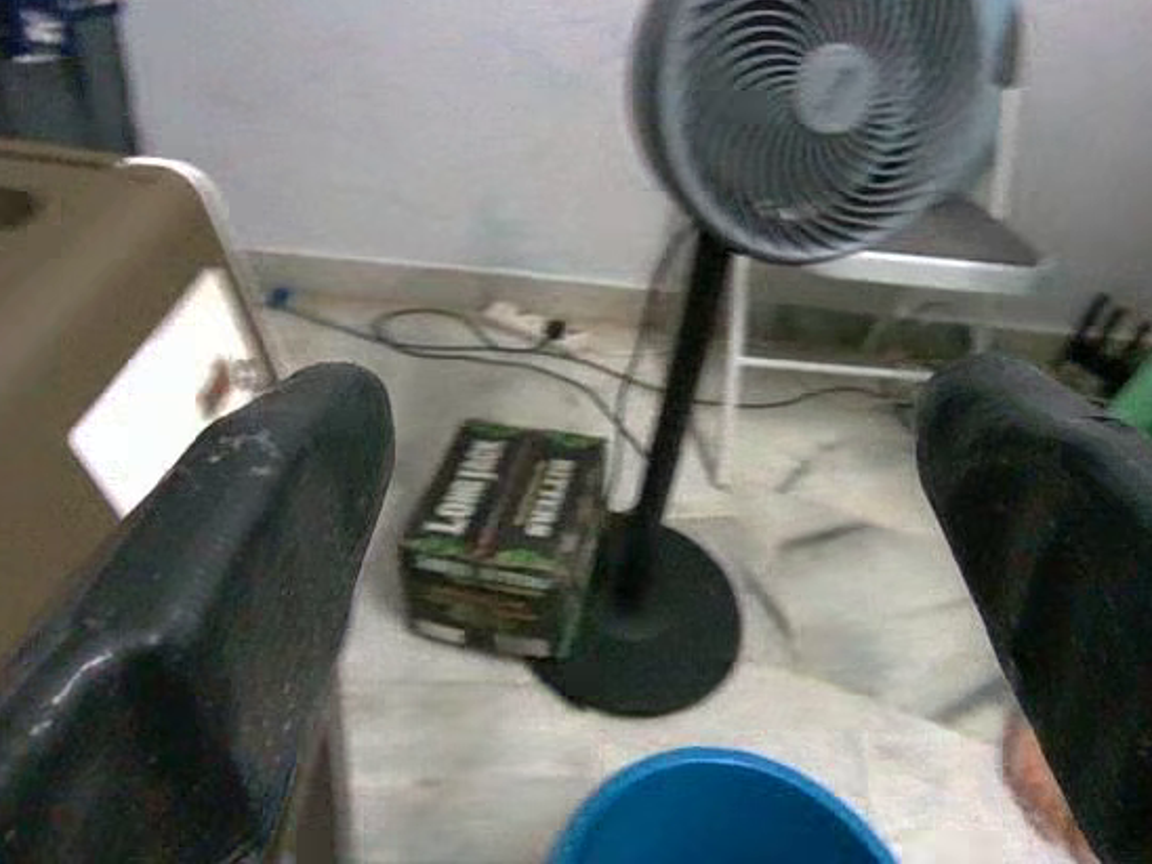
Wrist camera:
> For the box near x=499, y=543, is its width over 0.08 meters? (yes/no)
yes
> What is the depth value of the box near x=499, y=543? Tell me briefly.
Roughly 0.894 meters.
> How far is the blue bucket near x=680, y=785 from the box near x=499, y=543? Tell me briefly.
~0.329 meters
